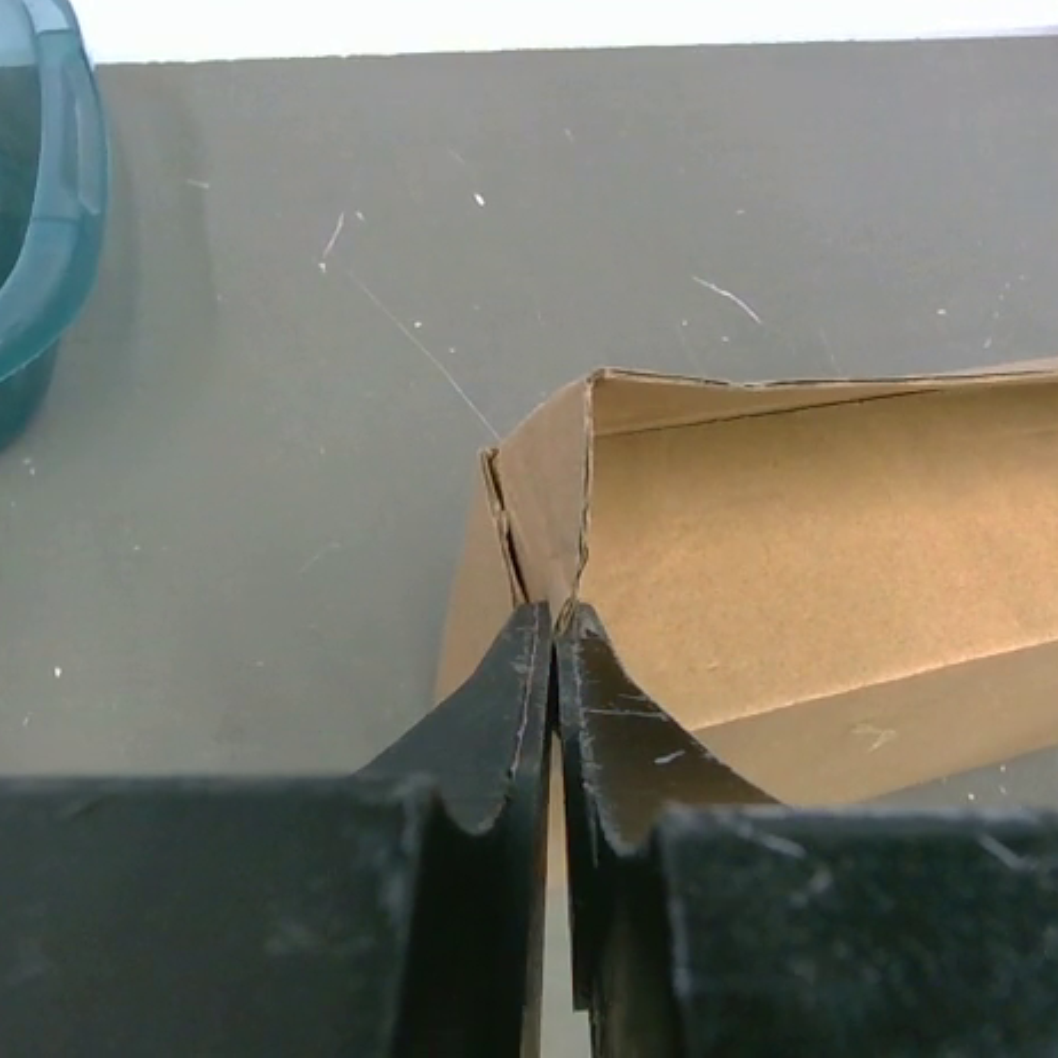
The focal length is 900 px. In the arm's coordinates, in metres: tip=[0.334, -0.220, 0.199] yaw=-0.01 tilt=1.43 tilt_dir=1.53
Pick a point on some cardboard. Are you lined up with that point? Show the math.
Cardboard: pixel (875, 585)
Going straight down, the gripper lands at: (555, 627)
Offset right in the image ≈ 0.066 m
Offset up in the image ≈ 0.019 m
Image right, in the arm's axes = (cos(yaw), sin(yaw)) = (cos(-0.01), sin(-0.01)) = (1.000, -0.010)
Image up, in the arm's axes = (-sin(yaw), cos(yaw)) = (0.010, 1.000)
Move = offset right × image right + offset up × image up = 0.066 × (1.000, -0.010) + 0.019 × (0.010, 1.000) = (0.066, 0.018) m
Target = tip + move = (0.334, -0.220) + (0.066, 0.018) = (0.400, -0.202) m
Length of the move = √(0.066² + 0.018²) = 0.068 m
Lined up (within 0.02 m)? 0.068 ≥ 0.02, so no
